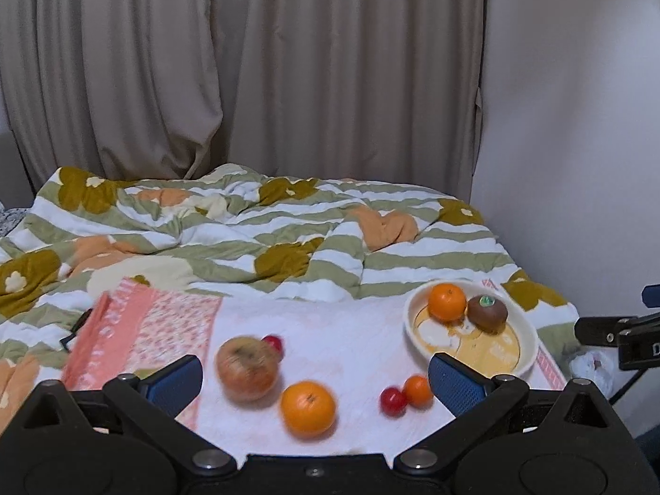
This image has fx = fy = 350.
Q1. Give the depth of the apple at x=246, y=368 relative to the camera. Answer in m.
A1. 0.344 m

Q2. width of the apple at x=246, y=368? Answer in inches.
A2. 2.7 in

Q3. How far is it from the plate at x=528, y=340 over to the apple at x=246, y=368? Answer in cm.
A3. 38.3 cm

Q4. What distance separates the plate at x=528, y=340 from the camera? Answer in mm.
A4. 430 mm

